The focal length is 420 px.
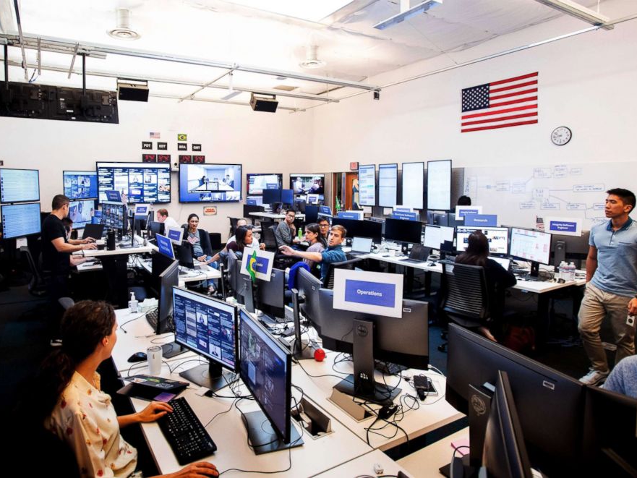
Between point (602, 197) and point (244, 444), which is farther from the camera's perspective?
point (602, 197)

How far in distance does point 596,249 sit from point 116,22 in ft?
23.0

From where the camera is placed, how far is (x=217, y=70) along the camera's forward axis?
915 cm

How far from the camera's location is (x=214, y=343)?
2.22 m

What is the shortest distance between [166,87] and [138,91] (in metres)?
3.79

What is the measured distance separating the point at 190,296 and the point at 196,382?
0.47 m

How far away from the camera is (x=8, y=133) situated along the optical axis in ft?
27.9

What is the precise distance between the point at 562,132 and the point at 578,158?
0.49m

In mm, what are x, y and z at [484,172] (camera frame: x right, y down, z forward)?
(3079, -1234, 7864)

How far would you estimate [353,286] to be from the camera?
220 centimetres

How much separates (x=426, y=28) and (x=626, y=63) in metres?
2.85

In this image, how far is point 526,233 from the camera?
16.8 feet

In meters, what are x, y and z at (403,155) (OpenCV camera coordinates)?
(1.91, -1.90, 9.56)

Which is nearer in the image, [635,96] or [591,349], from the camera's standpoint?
[591,349]

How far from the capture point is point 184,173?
35.0 ft

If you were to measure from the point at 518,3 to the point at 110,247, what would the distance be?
6630 mm

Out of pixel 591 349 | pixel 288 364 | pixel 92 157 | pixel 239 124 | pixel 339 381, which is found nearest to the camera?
pixel 288 364

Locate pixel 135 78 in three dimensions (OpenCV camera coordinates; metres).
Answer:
(-3.06, -2.68, 6.91)

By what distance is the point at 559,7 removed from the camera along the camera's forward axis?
4686 mm

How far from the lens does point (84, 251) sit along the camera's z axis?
18.3 ft

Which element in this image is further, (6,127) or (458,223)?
(6,127)

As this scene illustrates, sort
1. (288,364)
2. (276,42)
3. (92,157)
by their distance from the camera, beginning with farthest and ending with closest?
(92,157) → (276,42) → (288,364)

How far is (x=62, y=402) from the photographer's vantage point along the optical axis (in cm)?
150
